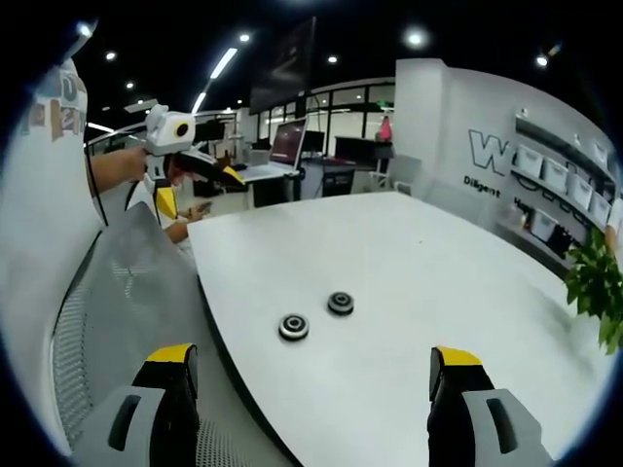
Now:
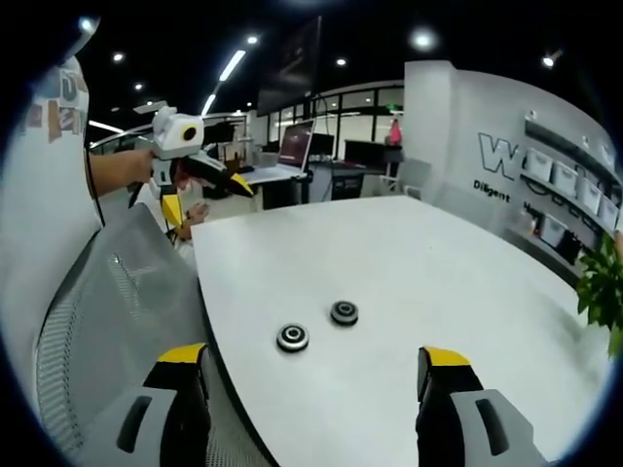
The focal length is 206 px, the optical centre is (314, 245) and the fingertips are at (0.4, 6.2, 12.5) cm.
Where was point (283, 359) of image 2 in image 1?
[285, 347]
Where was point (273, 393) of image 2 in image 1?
[277, 380]
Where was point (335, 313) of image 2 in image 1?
[332, 304]
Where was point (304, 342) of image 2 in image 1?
[304, 331]
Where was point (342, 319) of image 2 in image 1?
[338, 309]
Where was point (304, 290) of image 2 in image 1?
[301, 283]
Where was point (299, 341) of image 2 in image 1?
[299, 330]
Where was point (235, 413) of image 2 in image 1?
[241, 403]
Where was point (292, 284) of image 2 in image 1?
[289, 277]
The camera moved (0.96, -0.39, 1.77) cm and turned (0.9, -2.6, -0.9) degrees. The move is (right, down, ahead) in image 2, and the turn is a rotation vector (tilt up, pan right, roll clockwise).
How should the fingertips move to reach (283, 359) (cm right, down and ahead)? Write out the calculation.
Same point in image 1: (285, 347)
Lens distortion: large, but it mostly cancels out here
Corrected for the turn = (285, 347) rotated by (-0.9, 2.6, 0.9) degrees = (293, 350)
Shift in x = 293 - 283 = 10 px
Pixels from centre = 293 - 314 = -21 px
Depth = (focal length * move right - pixels from centre * move ahead) / shift = (206 * 0.96 - (-21) * 1.77) / 10 = (197.76 - (-37.17)) / 10 = 234.93 / 10 = 23.5 cm
Right of the camera: about -4.0 cm
Down from the camera: about 14.7 cm
From the fingertips = (right, down, depth) - fingertips = (-4.0, 14.7, 23.5) - (0.4, 6.2, 12.5) = (-4.4, 8.5, 11.0) cm
Would the fingertips close on that exact spot? no
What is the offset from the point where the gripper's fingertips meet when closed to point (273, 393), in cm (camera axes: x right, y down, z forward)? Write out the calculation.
Same point in image 1: (277, 380)
Lens distortion: too large to triangulate
Estimated depth: about 19.0 cm
Right of the camera: about -4.8 cm
Down from the camera: about 17.1 cm
From the fingertips = (right, down, depth) - fingertips = (-4.8, 17.1, 19.0) - (0.4, 6.2, 12.5) = (-5.2, 10.9, 6.5) cm
Would the fingertips close on that exact spot? no
